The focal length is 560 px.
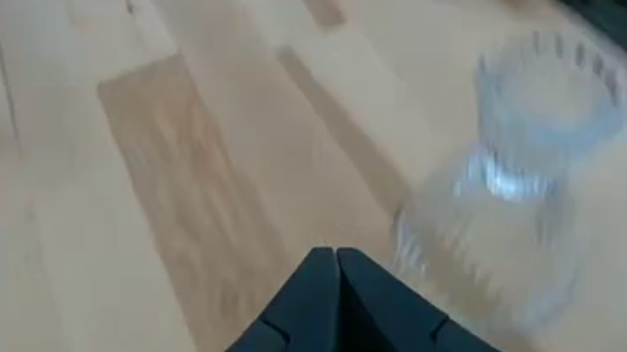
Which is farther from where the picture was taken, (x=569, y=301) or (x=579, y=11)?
(x=579, y=11)

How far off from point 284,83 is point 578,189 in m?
0.153

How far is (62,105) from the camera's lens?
30.2 centimetres

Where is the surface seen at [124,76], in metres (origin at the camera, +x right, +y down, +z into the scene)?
(-0.108, -0.057, 0.312)

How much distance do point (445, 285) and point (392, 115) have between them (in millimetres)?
94

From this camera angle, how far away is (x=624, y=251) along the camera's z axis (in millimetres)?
235

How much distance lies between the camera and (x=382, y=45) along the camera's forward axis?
1.030 ft

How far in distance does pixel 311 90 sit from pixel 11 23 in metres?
0.207

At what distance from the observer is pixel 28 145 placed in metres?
0.287

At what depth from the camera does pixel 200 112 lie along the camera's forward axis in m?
0.293

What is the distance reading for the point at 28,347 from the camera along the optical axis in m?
0.224

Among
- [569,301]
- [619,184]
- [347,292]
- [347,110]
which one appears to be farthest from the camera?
[347,110]

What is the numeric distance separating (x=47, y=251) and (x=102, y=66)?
4.75 inches

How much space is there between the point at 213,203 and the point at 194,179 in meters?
0.018

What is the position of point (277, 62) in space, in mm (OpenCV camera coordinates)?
(-21, -63, 311)

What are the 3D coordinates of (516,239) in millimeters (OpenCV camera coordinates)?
(86, 27, 241)

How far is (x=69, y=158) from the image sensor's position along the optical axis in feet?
0.919

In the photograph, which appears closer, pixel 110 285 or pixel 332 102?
pixel 110 285

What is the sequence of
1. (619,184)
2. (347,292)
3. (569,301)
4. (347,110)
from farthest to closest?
(347,110) → (619,184) → (569,301) → (347,292)

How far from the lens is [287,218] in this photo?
25.3cm

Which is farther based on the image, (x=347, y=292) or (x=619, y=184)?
(x=619, y=184)

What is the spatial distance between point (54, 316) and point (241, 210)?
0.093 meters

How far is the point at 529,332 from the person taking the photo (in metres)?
0.218
